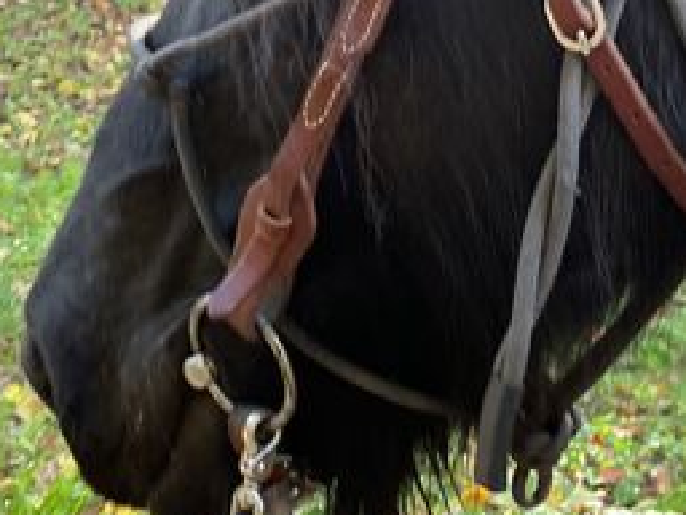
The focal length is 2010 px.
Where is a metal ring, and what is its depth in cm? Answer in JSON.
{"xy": [210, 371], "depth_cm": 108.8}
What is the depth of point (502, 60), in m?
0.997
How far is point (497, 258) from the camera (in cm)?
102.4
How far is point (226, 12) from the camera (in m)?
1.059
